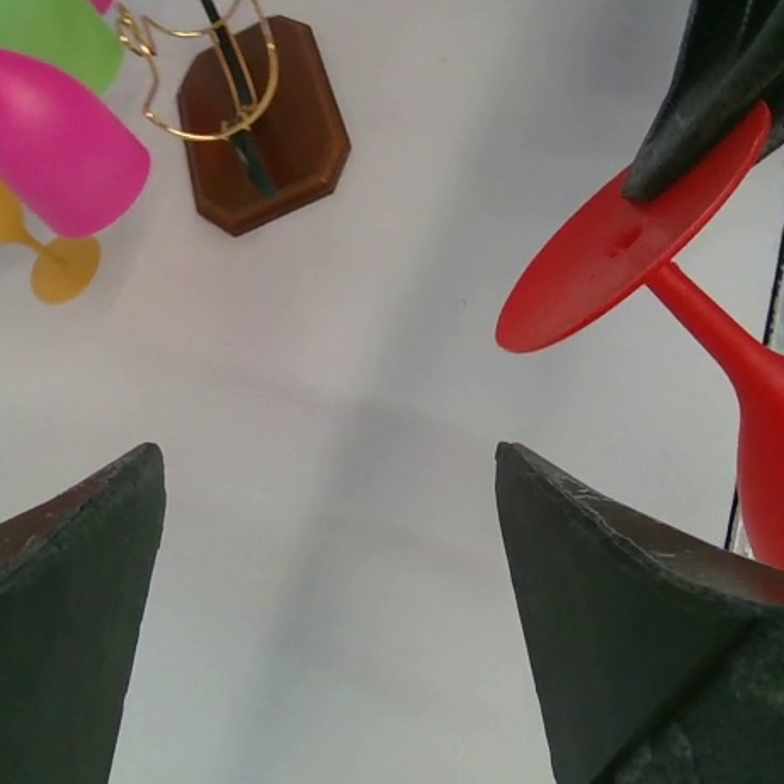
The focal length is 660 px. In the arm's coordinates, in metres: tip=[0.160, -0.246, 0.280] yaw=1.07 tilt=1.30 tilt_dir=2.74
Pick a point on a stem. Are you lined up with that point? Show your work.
Stem: at (738, 354)
Going straight down, the gripper lands at: (494, 579)
Offset right in the image ≈ 0.093 m
Offset up in the image ≈ 0.024 m
Image right, in the arm's axes = (cos(yaw), sin(yaw)) = (cos(1.07), sin(1.07)) = (0.480, 0.877)
Image up, in the arm's axes = (-sin(yaw), cos(yaw)) = (-0.877, 0.480)
Move = offset right × image right + offset up × image up = 0.093 × (0.480, 0.877) + 0.024 × (-0.877, 0.480) = (0.024, 0.093) m
Goal = tip + move = (0.160, -0.246) + (0.024, 0.093) = (0.184, -0.153) m
Distance to move = √(0.024² + 0.093²) = 0.096 m
Lined up (within 0.02 m)? 0.096 ≥ 0.02, so no
